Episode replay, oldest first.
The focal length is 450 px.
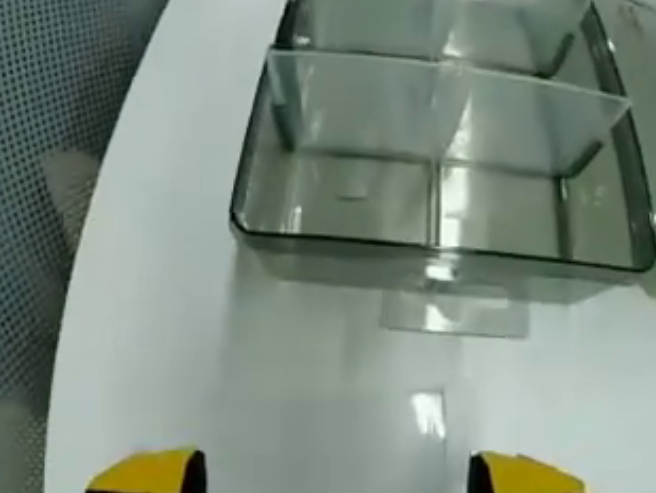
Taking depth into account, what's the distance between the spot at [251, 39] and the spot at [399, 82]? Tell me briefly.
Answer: About 98 mm, straight-line.
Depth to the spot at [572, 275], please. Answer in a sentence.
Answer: The camera is 101 mm from the spot at [572, 275].
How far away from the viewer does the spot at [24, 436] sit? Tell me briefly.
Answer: Close to 152 mm.
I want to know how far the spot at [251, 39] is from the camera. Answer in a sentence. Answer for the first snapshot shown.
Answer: I'd estimate 189 mm.
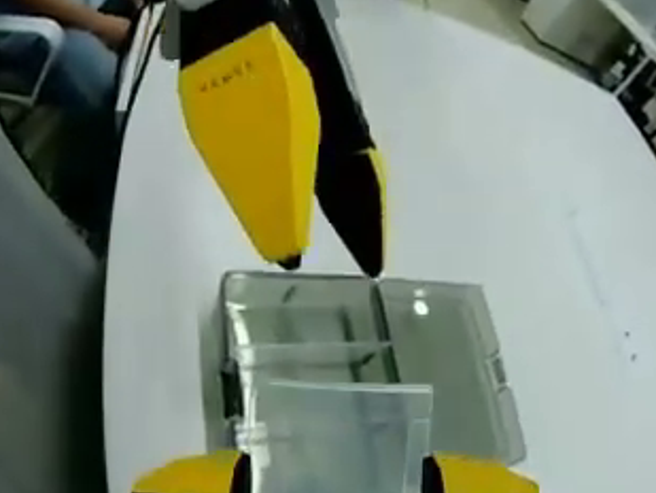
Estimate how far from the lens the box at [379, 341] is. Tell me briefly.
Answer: Close to 320 mm.
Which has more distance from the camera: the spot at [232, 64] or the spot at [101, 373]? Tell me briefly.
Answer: Looks like the spot at [101, 373].
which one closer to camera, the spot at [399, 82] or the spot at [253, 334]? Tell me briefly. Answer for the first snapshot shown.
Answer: the spot at [399, 82]
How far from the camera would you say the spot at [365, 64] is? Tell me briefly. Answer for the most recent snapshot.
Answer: 583 mm or so.
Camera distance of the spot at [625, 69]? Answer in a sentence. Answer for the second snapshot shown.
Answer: I'd estimate 3159 mm.
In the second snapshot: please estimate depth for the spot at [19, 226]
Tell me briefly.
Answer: 216 mm from the camera.
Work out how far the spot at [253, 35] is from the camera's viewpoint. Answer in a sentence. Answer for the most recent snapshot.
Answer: The spot at [253, 35] sits about 86 mm away.
